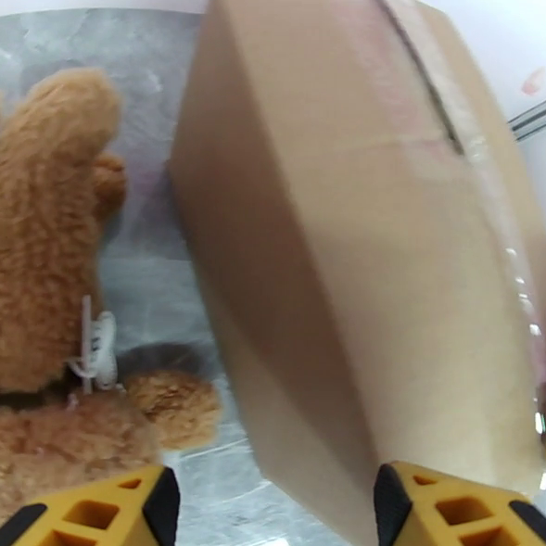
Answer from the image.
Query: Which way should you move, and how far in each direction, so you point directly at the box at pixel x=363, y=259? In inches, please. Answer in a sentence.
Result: You'd go 0.8 inches right and 1.8 inches up.
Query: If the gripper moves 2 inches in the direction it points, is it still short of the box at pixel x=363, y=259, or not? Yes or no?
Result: no
